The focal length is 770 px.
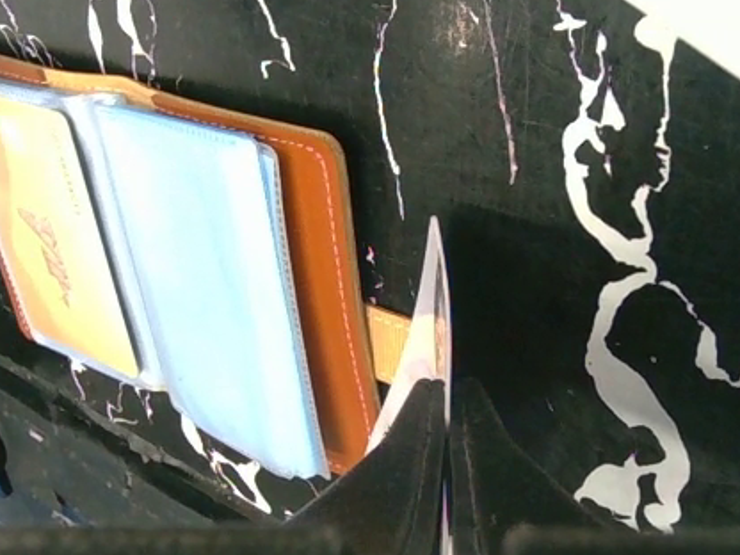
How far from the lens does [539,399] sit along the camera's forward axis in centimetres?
16.5

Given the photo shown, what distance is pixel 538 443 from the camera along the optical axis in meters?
0.171

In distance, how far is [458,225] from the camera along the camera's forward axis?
0.158 meters

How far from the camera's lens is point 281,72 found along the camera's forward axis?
17.0 cm

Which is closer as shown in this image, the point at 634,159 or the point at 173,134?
the point at 634,159

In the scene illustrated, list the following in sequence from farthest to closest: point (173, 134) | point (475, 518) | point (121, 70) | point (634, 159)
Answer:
point (121, 70), point (173, 134), point (634, 159), point (475, 518)

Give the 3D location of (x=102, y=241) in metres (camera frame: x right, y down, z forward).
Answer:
(-0.073, -0.010, 0.222)

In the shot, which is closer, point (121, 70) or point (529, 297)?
point (529, 297)

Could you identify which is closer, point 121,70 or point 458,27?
point 458,27

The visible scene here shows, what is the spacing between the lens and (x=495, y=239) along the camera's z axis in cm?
15.3

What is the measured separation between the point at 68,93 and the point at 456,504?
6.71 inches

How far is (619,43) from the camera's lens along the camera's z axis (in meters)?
0.120

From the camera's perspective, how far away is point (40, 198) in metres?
0.233

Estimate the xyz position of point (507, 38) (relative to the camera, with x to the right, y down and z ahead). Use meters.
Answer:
(0.024, -0.041, 0.132)

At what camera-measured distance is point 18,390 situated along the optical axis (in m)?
0.385

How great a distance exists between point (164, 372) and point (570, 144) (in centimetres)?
14.5

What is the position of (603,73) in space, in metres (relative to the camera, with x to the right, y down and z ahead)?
(0.039, -0.034, 0.124)

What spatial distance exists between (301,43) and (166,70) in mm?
47

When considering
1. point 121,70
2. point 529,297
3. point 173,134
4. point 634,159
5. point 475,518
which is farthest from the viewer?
point 121,70

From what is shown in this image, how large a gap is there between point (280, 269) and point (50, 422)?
23.8 centimetres

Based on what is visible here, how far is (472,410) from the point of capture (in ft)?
0.398

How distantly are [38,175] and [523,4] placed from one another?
15.6 centimetres
